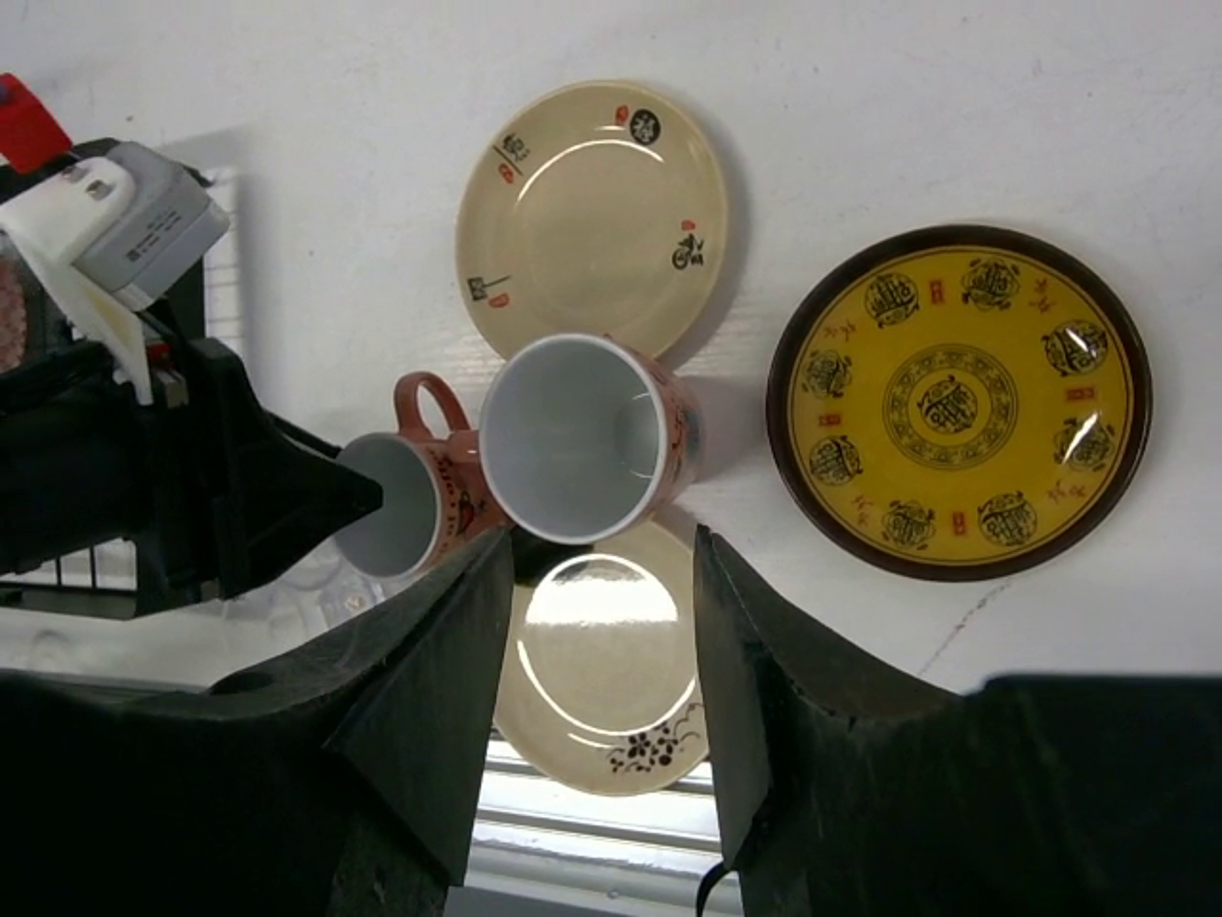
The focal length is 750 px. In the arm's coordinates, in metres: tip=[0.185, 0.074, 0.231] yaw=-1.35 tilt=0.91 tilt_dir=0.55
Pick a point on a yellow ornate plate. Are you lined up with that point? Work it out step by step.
Yellow ornate plate: at (959, 400)
Going straight down, the gripper lands at: (798, 478)
Error right in the image ≈ 0.067 m
Error up in the image ≈ 0.035 m
Image right, in the arm's axes = (cos(yaw), sin(yaw)) = (cos(-1.35), sin(-1.35)) = (0.219, -0.976)
Image up, in the arm's axes = (-sin(yaw), cos(yaw)) = (0.976, 0.219)
Move = error right × image right + error up × image up = 0.067 × (0.219, -0.976) + 0.035 × (0.976, 0.219) = (0.049, -0.058) m
Target = tip + move = (0.185, 0.074) + (0.049, -0.058) = (0.234, 0.016) m
Distance to move = √(0.049² + (-0.058)²) = 0.076 m
Lined up (within 0.02 m)? 0.076 ≥ 0.02, so no
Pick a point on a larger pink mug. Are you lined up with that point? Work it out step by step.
Larger pink mug: at (575, 436)
Going straight down, the gripper lands at: (798, 478)
Error right in the image ≈ -0.097 m
Error up in the image ≈ 0.019 m
Image right, in the arm's axes = (cos(yaw), sin(yaw)) = (cos(-1.35), sin(-1.35)) = (0.219, -0.976)
Image up, in the arm's axes = (-sin(yaw), cos(yaw)) = (0.976, 0.219)
Move = error right × image right + error up × image up = -0.097 × (0.219, -0.976) + 0.019 × (0.976, 0.219) = (-0.003, 0.099) m
Target = tip + move = (0.185, 0.074) + (-0.003, 0.099) = (0.182, 0.173) m
Distance to move = √((-0.003)² + 0.099²) = 0.099 m
Lined up (within 0.02 m)? 0.099 ≥ 0.02, so no
